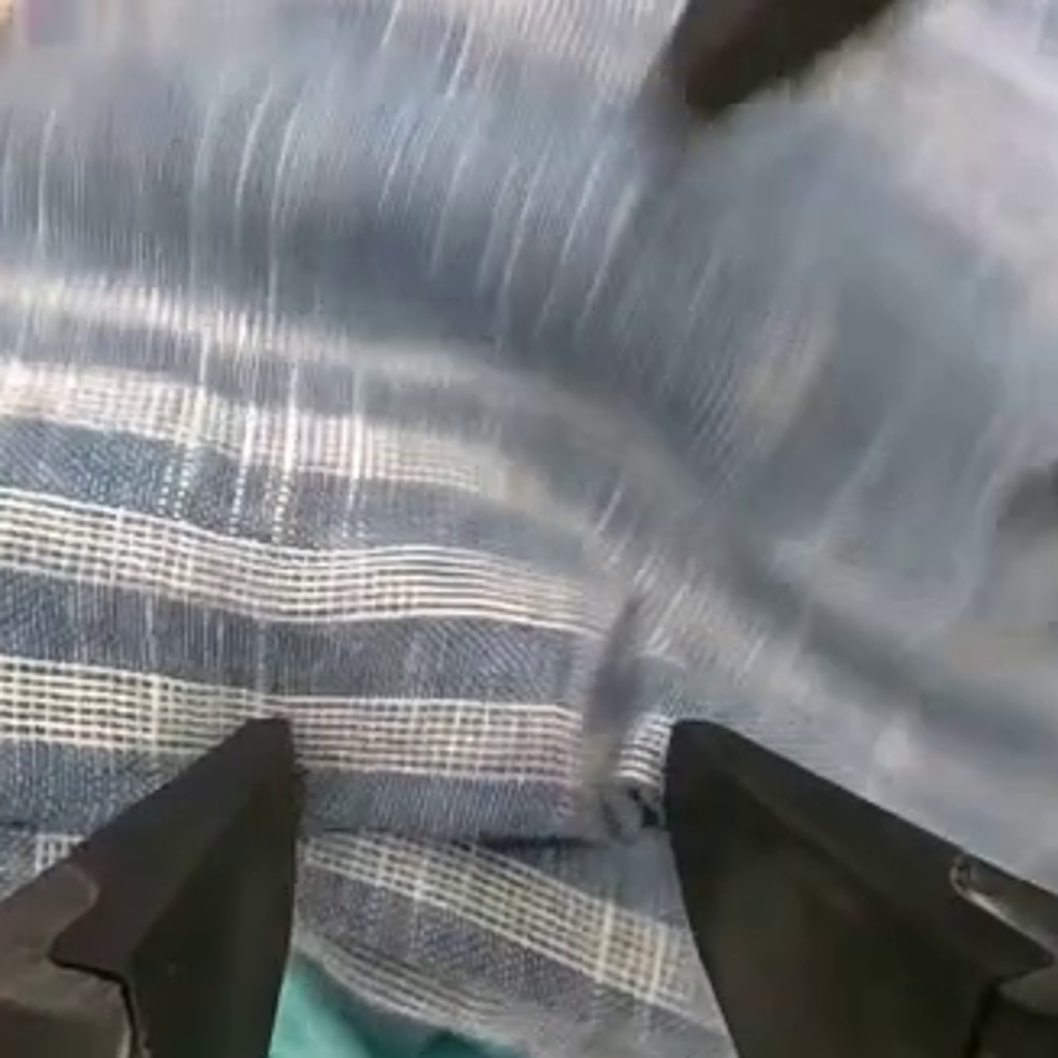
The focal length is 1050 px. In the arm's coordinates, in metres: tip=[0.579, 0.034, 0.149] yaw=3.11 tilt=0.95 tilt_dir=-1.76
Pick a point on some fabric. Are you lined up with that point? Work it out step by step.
Fabric: pixel (457, 422)
Going straight down, the gripper lands at: (455, 812)
Offset right in the image ≈ 0.001 m
Offset up in the image ≈ 0.054 m
Image right, in the arm's axes = (cos(yaw), sin(yaw)) = (cos(3.11), sin(3.11)) = (-1.000, 0.032)
Image up, in the arm's axes = (-sin(yaw), cos(yaw)) = (-0.032, -1.000)
Move = offset right · image right + offset up · image up = 0.001 · (-1.000, 0.032) + 0.054 · (-0.032, -1.000) = (-0.003, -0.054) m
Goal = tip + move = (0.579, 0.034) + (-0.003, -0.054) = (0.576, -0.020) m
Length of the move = √((-0.003)² + (-0.054)²) = 0.054 m
Lined up (within 0.02 m)? 0.054 ≥ 0.02, so no
